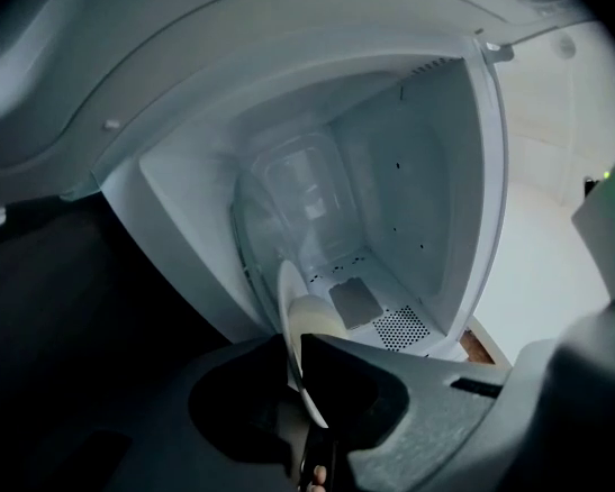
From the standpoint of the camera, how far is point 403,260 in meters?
0.272

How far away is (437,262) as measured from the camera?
185 mm

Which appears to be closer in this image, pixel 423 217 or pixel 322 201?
pixel 423 217

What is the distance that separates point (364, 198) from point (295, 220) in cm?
14.9

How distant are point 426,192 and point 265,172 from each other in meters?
0.262

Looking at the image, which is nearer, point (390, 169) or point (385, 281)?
point (390, 169)

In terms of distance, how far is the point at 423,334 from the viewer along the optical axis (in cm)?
20.0

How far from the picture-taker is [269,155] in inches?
11.27

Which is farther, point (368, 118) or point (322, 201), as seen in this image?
point (322, 201)

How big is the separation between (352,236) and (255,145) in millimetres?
278

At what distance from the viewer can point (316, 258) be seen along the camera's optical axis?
405mm

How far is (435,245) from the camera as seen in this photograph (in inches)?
7.22

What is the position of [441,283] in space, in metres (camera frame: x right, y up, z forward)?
(0.165, -0.045, 0.180)

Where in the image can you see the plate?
(287, 293)

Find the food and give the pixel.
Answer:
[318,317]

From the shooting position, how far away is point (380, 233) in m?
0.322

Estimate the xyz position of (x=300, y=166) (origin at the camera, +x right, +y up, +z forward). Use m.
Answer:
(-0.011, 0.154, 0.311)

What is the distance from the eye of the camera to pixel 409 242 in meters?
0.242

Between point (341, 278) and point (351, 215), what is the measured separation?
140mm
